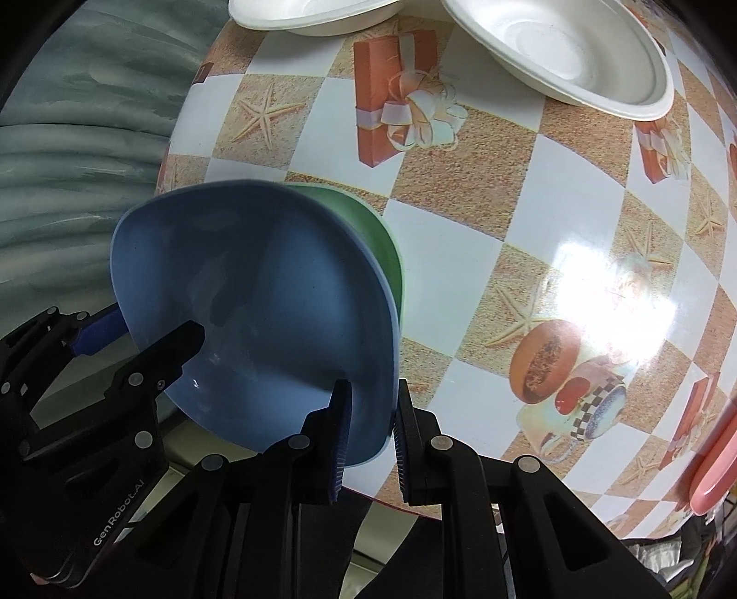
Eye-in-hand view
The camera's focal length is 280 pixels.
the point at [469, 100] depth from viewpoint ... 0.228 metres.
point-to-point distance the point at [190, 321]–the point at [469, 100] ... 0.326 metres.
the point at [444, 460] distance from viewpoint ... 0.070 metres.
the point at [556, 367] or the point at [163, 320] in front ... The point at [163, 320].
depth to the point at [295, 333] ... 0.133 metres.
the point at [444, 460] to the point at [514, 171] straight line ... 0.287 metres.
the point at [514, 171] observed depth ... 0.242 metres.
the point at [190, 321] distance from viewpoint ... 0.137 metres.
